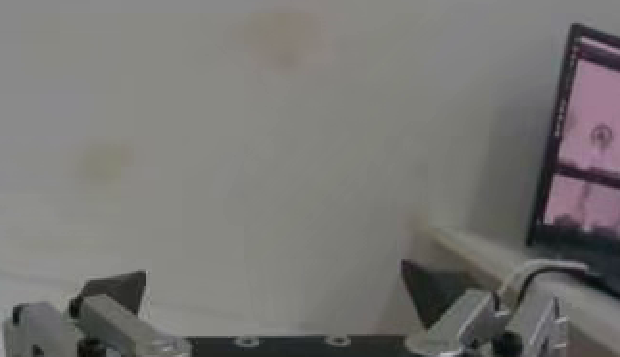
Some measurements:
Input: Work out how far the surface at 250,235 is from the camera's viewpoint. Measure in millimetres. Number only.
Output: 734
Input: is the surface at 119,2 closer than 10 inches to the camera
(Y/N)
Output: N.
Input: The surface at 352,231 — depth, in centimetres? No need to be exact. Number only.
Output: 77
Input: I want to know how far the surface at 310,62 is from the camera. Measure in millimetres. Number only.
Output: 721
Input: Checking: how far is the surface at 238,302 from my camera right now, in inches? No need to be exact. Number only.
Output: 29
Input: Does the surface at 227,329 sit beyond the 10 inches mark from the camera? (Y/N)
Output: Y.
